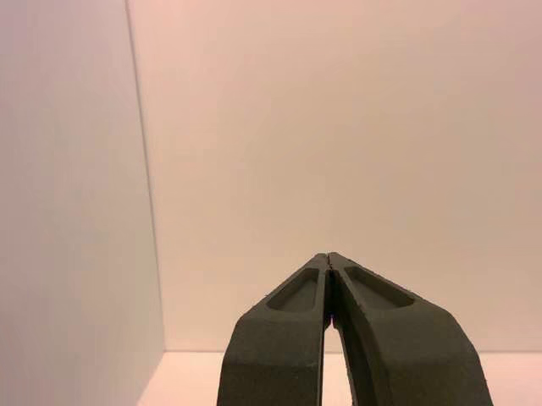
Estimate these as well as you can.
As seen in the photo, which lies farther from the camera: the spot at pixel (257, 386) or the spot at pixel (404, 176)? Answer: The spot at pixel (404, 176), I'd say.
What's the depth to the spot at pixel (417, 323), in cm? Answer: It's 7.9 centimetres away.
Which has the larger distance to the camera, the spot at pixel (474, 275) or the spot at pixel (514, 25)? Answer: The more distant is the spot at pixel (474, 275).
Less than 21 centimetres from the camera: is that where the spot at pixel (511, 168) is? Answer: No
